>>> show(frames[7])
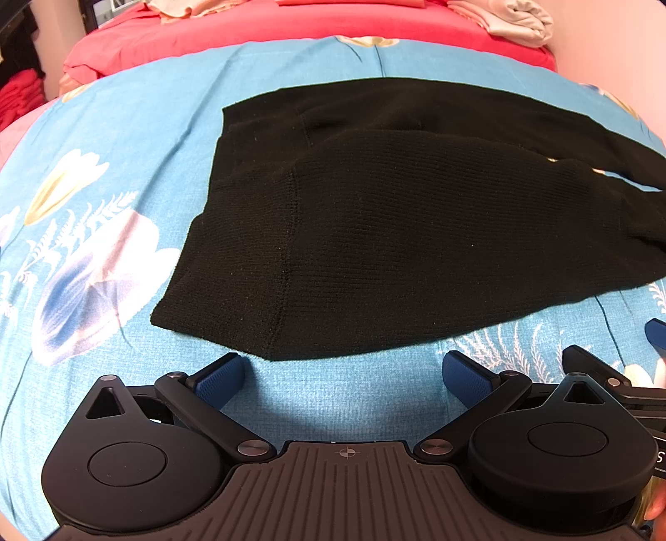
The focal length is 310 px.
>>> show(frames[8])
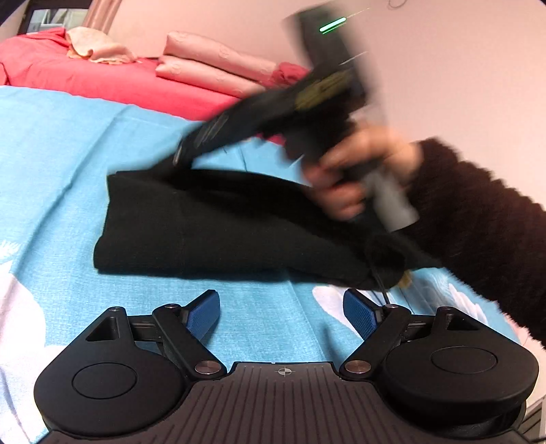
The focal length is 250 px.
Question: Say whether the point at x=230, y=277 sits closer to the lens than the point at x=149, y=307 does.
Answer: No.

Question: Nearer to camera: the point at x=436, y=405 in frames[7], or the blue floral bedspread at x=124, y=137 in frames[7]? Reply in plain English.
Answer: The point at x=436, y=405 in frames[7] sits closer.

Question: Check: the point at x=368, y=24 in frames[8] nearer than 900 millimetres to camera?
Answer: No.

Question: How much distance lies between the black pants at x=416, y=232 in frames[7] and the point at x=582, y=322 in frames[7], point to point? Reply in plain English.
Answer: They're about 128 millimetres apart.

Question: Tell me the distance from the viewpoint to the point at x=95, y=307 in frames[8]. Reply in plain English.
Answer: About 123 millimetres.

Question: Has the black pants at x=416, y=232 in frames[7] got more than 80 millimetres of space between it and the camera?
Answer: Yes.

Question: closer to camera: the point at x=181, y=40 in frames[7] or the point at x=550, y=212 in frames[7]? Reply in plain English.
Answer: The point at x=550, y=212 in frames[7] is nearer.

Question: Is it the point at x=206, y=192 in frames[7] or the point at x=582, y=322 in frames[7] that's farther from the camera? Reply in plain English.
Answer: The point at x=206, y=192 in frames[7], it's more distant.

